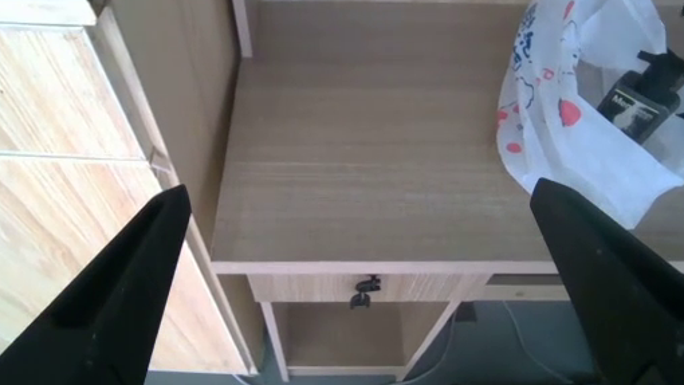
Distance between the spot at 550,7 and the spot at 15,40 please
Measure in inches. Leave out the unit.
20.5

Distance between the spot at 256,322 and the spot at 212,278 please
Measure in inches. Leave out the unit.
14.9

Distance between the spot at 390,133 and the spot at 203,226 please
Measure in inches. Leave out the unit.
9.7

